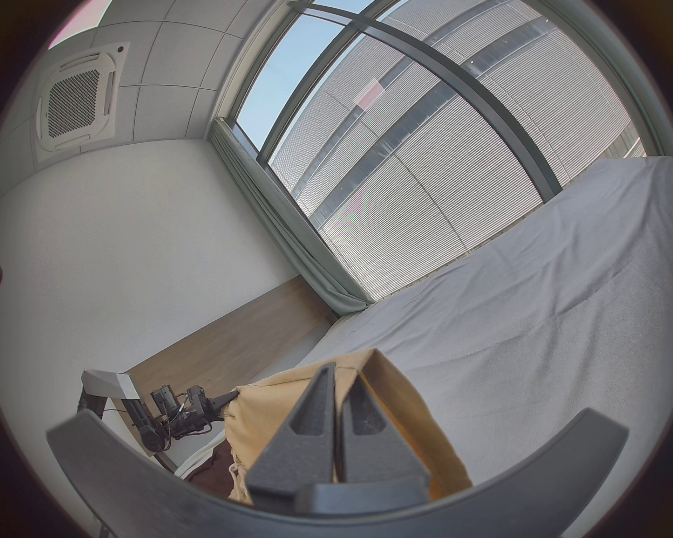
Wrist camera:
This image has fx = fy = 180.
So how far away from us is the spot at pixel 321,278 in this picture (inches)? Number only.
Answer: 51.4
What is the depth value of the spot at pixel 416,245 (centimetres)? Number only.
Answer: 104.8
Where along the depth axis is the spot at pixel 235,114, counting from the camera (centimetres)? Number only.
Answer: 155.0
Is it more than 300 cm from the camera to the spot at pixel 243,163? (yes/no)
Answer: no
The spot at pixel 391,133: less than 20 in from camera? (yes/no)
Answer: no
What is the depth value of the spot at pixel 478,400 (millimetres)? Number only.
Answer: 200
